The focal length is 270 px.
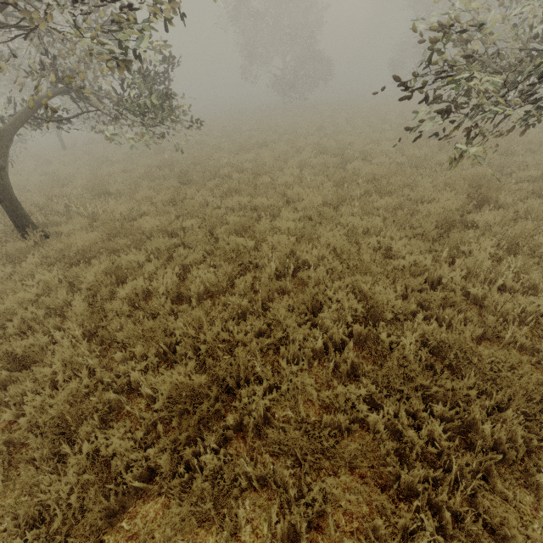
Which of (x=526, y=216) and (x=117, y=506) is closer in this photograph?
(x=117, y=506)

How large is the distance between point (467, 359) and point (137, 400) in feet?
13.6

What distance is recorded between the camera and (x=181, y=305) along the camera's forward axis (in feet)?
16.2

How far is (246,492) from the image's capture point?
2.43m

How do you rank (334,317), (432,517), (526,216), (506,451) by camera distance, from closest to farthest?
(432,517) → (506,451) → (334,317) → (526,216)

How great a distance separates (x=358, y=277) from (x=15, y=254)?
789cm

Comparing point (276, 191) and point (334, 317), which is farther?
point (276, 191)

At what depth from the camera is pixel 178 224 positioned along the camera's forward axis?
23.5 feet

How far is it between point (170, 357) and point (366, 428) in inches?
104

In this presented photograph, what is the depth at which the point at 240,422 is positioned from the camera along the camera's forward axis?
10.1 ft

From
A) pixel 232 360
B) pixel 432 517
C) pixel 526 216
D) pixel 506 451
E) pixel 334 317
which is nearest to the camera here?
pixel 432 517

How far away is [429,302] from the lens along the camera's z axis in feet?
13.8

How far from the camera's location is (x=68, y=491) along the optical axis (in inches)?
91.8

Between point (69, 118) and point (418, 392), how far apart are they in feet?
30.5

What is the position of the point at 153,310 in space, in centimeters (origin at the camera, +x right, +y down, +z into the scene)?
(-202, 66, 466)

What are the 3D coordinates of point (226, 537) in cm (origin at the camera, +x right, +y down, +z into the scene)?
(-36, 213, 218)

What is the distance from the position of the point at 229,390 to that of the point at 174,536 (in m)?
1.41

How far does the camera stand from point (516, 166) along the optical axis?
8.06 meters

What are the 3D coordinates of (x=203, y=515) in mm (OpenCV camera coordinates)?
(-599, 2141, 2383)

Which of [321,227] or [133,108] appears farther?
[133,108]

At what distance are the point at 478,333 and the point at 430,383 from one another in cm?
110

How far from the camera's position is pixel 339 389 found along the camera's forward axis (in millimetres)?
2918

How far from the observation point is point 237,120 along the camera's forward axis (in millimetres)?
25016
